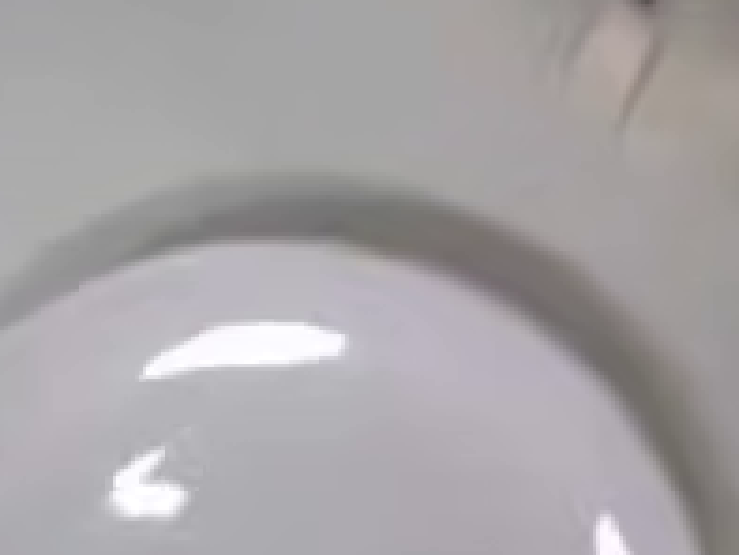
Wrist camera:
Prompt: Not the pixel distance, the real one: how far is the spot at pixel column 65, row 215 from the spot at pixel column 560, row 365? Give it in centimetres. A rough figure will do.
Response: About 19 centimetres.

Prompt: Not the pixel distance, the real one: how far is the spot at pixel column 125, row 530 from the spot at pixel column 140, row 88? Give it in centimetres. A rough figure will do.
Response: About 16 centimetres.

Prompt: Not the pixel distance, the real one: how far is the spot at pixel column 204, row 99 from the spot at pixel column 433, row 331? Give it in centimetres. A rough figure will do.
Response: About 12 centimetres.

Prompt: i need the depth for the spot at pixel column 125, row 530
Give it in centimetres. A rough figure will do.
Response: About 46 centimetres.

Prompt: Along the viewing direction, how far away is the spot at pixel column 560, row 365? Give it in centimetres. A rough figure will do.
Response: About 43 centimetres.

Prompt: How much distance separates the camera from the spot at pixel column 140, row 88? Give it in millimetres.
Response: About 471 millimetres.

